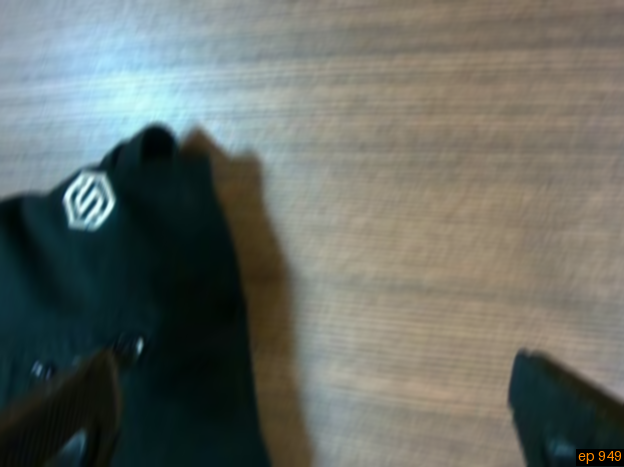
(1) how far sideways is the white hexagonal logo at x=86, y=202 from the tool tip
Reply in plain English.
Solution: The lateral move that lines the hand up with the white hexagonal logo at x=86, y=202 is 10.4 cm left.
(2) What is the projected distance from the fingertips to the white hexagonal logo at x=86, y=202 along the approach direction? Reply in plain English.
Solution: In the gripper's forward direction, the gap from the tips to the white hexagonal logo at x=86, y=202 measures 11.7 cm.
